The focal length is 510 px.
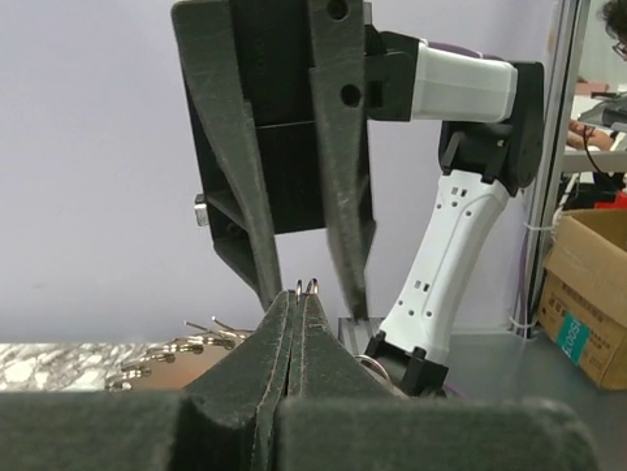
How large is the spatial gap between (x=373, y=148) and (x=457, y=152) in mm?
247

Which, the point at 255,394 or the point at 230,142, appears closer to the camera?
the point at 255,394

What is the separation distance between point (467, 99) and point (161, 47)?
1.473 ft

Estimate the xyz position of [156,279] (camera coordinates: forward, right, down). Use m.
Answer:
(0.812, -0.249, 0.069)

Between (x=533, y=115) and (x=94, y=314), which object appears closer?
(x=533, y=115)

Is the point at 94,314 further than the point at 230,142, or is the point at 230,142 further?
the point at 94,314

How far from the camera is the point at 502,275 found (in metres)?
0.815

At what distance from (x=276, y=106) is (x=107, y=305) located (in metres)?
0.718

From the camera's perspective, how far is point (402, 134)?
0.749m

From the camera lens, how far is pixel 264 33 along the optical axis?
0.194 metres

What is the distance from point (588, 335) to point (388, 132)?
403 mm

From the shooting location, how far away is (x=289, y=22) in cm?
19.3

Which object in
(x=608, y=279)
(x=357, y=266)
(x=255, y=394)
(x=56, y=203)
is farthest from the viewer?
(x=56, y=203)

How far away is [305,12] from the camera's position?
0.625ft

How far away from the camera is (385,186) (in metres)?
0.776

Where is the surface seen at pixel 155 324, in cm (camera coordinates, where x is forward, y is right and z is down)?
(84.0, -26.0, 14.7)

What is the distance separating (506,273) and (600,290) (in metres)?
0.162

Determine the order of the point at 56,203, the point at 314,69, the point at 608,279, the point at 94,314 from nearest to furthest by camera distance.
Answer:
1. the point at 314,69
2. the point at 608,279
3. the point at 56,203
4. the point at 94,314

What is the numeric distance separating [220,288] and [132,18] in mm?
409

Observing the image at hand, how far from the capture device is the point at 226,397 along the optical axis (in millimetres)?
76

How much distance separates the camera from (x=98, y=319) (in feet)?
2.741

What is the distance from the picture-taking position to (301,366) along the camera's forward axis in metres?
0.091

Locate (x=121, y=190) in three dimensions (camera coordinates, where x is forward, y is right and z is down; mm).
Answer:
(763, -286, -67)
